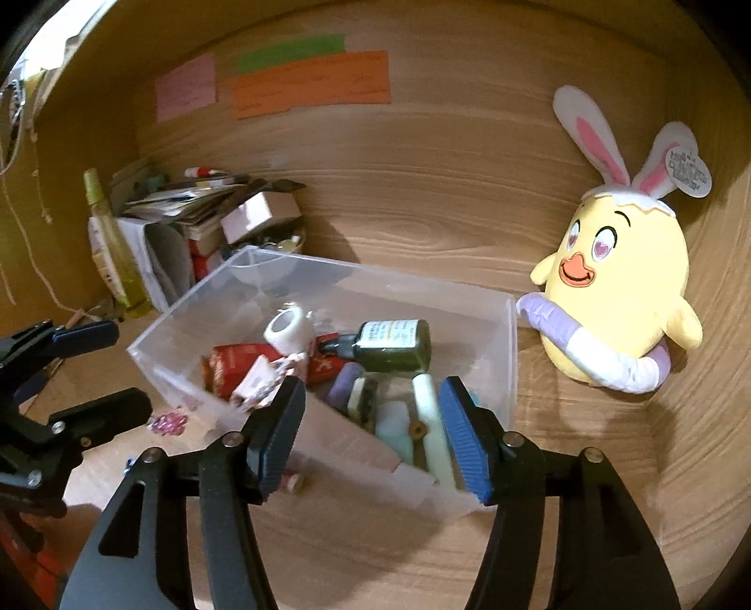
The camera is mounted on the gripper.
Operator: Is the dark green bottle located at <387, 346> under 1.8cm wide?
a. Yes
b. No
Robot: b.
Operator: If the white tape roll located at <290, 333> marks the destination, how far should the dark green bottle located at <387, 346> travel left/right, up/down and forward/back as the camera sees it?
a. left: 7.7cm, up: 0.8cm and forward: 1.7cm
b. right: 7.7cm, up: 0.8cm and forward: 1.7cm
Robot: a.
